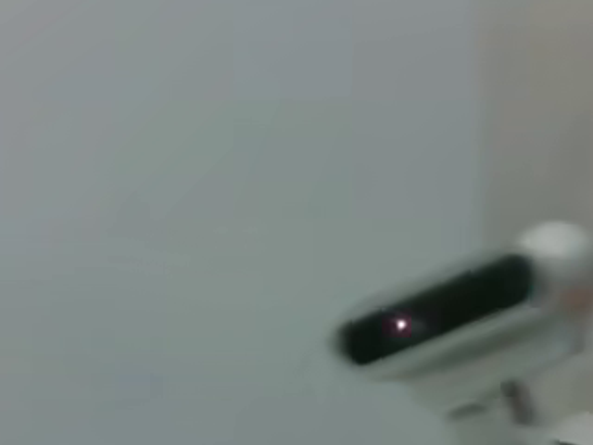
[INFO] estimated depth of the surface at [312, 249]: 79.2cm
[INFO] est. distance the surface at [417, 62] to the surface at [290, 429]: 27.0cm
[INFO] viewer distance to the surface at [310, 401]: 78.5cm
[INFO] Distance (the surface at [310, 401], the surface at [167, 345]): 10.8cm
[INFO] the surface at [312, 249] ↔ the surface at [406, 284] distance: 7.0cm
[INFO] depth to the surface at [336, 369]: 78.7cm
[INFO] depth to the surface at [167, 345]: 78.9cm
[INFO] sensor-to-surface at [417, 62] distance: 80.1cm
